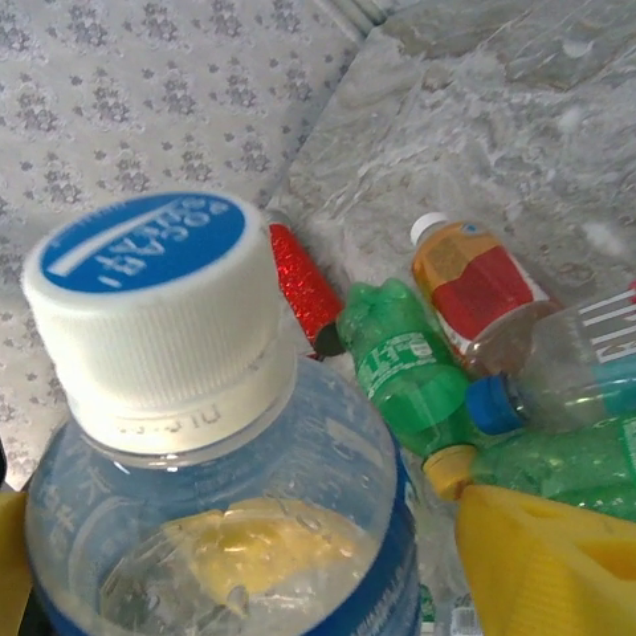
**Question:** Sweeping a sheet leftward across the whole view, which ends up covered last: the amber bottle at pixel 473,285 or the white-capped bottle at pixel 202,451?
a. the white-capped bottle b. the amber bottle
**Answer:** a

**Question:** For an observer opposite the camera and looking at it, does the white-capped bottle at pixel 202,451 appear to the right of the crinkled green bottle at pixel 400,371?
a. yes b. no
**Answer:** a

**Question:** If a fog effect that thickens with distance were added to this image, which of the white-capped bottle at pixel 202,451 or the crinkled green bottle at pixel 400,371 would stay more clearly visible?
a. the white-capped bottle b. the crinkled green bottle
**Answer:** a

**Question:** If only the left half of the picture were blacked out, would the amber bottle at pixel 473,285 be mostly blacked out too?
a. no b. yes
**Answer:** a

